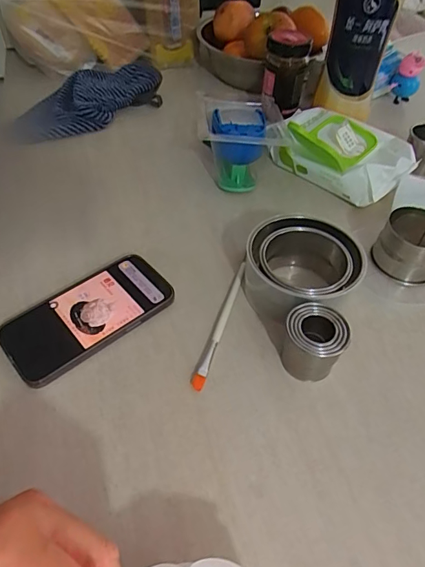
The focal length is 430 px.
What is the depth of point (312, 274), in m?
0.406
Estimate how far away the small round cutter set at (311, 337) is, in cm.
38.9
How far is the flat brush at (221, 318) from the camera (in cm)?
42.9
